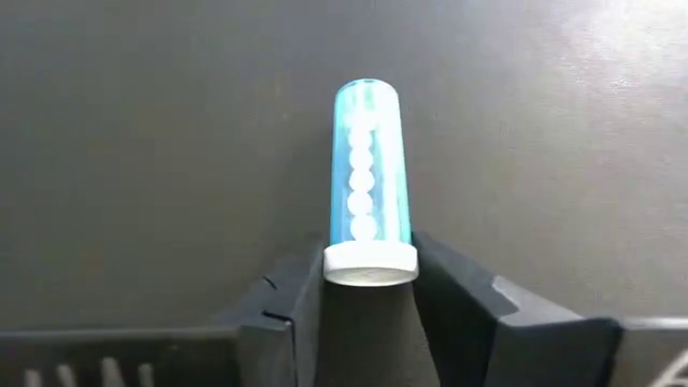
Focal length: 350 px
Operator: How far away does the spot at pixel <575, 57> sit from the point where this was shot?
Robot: About 0.150 m
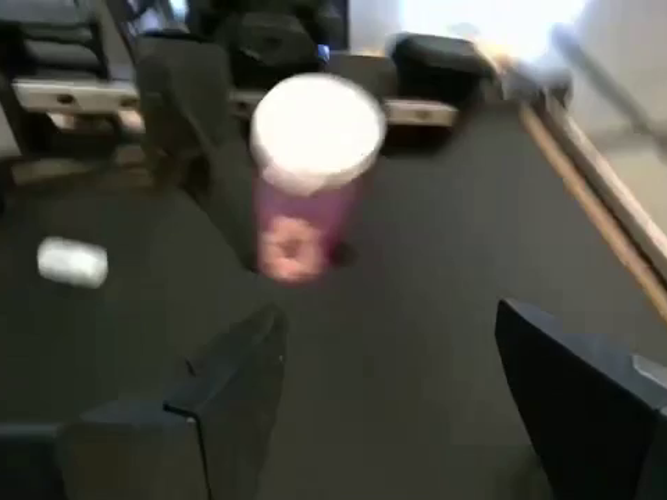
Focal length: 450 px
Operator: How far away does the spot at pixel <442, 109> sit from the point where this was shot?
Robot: About 0.193 m
